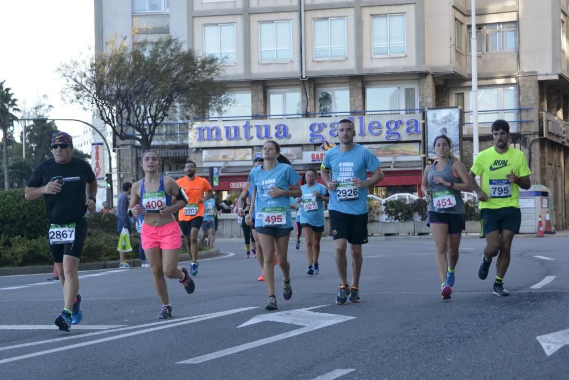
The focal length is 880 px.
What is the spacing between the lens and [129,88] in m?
35.8

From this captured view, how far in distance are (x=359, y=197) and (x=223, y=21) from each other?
3640cm

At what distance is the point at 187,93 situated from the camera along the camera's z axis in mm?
38281

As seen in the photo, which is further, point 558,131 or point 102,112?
point 558,131

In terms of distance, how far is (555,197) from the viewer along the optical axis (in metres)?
46.5

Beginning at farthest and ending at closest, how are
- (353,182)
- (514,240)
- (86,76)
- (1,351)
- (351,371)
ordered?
(86,76)
(514,240)
(353,182)
(1,351)
(351,371)

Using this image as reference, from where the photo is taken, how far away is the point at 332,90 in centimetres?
4484

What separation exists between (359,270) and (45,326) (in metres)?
3.34

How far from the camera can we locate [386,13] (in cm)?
4306

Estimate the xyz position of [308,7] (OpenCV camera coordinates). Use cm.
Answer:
(120, -903, 4372)

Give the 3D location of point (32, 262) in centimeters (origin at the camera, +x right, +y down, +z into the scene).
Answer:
(-563, 161, 1972)

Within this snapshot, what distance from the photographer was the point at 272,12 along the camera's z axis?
44.2 meters

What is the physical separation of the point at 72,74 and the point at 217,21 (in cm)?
1105

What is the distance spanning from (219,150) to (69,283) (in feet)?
120

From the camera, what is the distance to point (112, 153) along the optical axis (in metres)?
57.7

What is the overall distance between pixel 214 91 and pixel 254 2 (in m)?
7.01

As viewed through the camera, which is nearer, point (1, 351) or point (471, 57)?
point (1, 351)

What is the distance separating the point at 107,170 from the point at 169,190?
2453 inches

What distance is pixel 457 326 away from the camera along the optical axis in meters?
7.38

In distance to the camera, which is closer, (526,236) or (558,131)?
(526,236)

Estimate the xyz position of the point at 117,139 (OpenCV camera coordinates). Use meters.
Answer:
(-9.32, -2.83, 49.38)

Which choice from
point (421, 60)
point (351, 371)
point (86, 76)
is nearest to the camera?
point (351, 371)

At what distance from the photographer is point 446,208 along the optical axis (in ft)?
31.9
